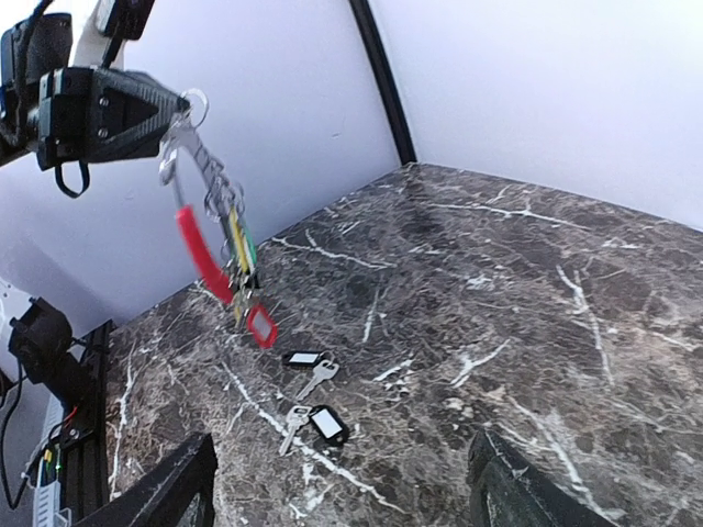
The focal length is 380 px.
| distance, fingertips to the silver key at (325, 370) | 0.271 meters |
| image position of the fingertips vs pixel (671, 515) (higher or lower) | higher |
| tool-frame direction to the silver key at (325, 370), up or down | down |
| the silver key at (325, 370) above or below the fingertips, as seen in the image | above |
